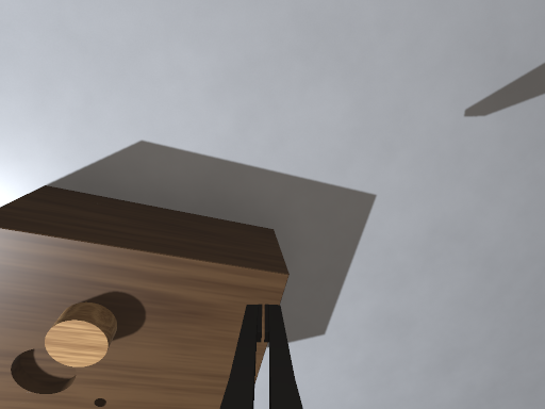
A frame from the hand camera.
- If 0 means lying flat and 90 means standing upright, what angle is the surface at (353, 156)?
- 0 deg.
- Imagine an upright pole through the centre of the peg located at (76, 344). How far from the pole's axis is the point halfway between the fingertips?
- 12 centimeters.
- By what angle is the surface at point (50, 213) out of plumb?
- 0 deg.
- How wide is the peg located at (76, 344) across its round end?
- 3 centimeters.
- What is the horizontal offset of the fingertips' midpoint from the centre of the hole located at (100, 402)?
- 16 centimeters.
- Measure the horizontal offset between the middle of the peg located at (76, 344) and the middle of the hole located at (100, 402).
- 7 centimeters.
